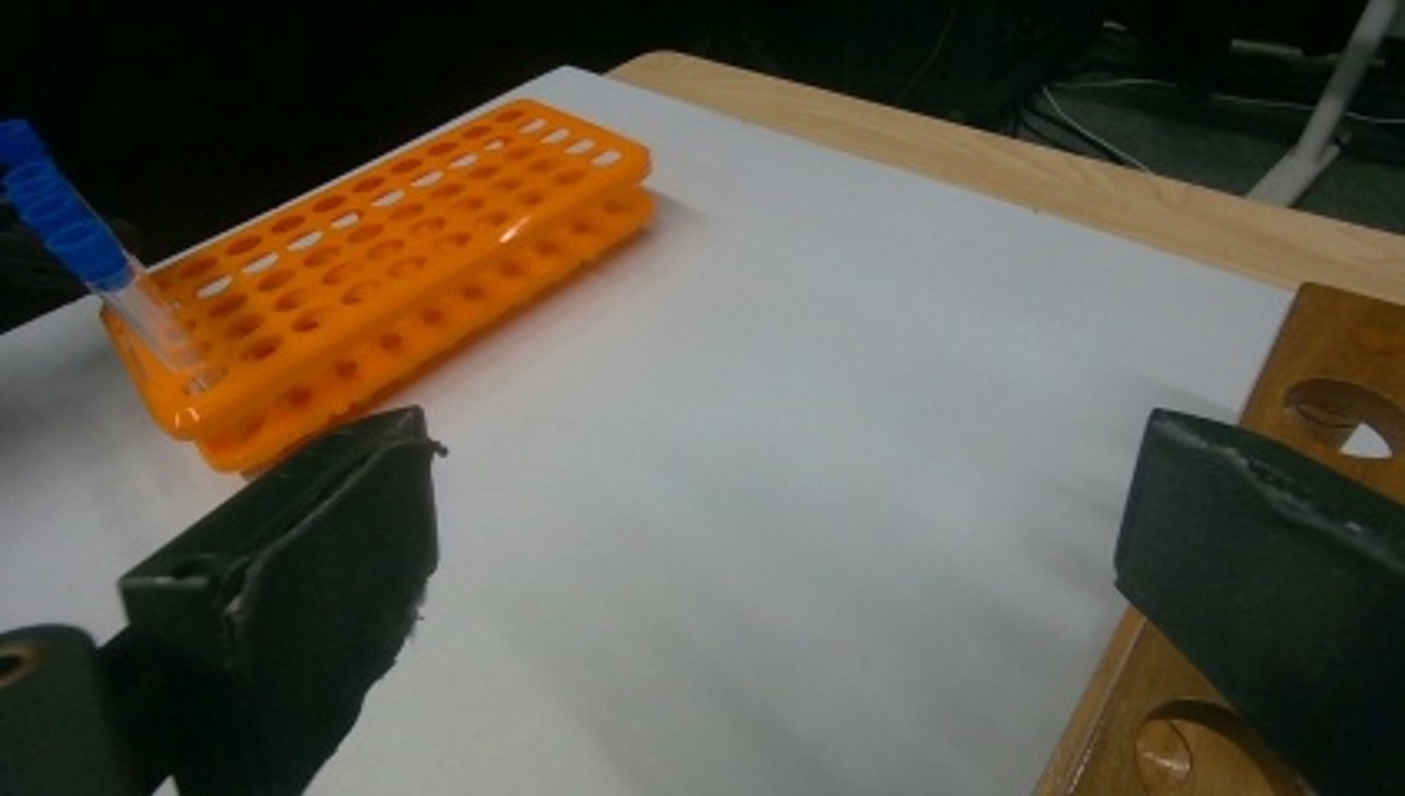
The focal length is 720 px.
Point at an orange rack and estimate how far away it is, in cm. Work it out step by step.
Pixel: (333, 293)
Endpoints: (146, 406), (608, 132)
Size in the image = √((608 − 146)² + (406 − 132)²) = 537 px
Real size ≈ 24.0 cm
Depth = focal length × real size / size in the image = 720 × 24.0 / 537 = 32.2 cm
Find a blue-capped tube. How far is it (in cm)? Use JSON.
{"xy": [84, 247], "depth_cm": 22.6}
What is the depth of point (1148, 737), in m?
0.118
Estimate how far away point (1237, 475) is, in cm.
7.0
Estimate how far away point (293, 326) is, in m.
0.296
